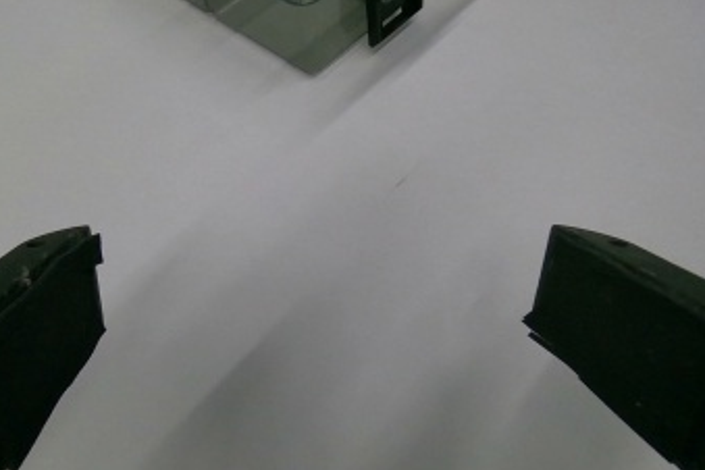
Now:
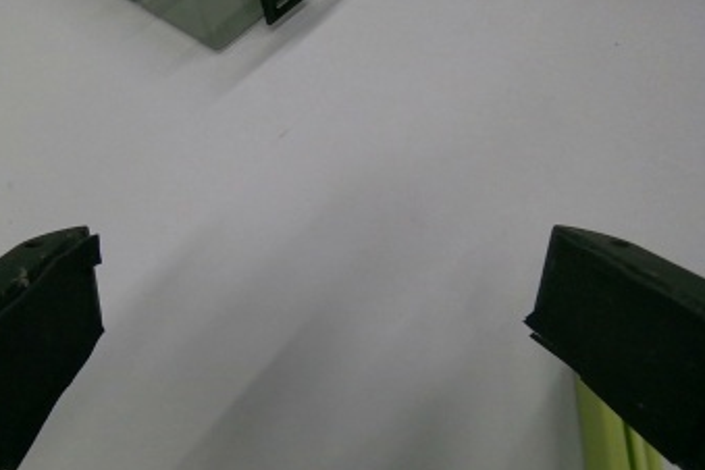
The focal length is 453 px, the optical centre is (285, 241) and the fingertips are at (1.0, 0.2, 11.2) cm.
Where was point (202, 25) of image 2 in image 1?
[290, 43]
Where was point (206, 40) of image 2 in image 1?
[295, 61]
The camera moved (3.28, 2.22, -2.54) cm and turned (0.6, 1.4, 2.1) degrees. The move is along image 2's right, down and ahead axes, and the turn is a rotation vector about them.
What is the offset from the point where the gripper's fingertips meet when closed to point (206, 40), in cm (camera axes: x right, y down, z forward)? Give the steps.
Match in image 1: (295, 61)
Lens distortion: small
With the camera's turn undone = (295, 61) rotated by (-0.6, -1.4, -2.1) degrees = (277, 66)
Disparity in x = 277 - 206 = 71 px
Pixels from centre = 277 - 285 = -8 px
Depth = (focal length * move right - pixels from centre * move ahead) / disparity = (453 * 3.28 - (-8) * (-2.54)) / 71 = (1485.84 - 20.32) / 71 = 1465.52 / 71 = 20.6 cm
Right of the camera = (x - centre x) * depth / focal length = (206 - 285) * 20.6 / 453 = -3.6 cm
Down from the camera = (y - centre y) * depth / focal length = (40 - 241) * 20.6 / 453 = -9.1 cm
Offset = (right, down, depth) - fingertips = (-3.6, -9.1, 20.6) - (1.0, 0.2, 11.2) = (-4.6, -9.3, 9.4) cm
Would closing now pinch that exact spot? no
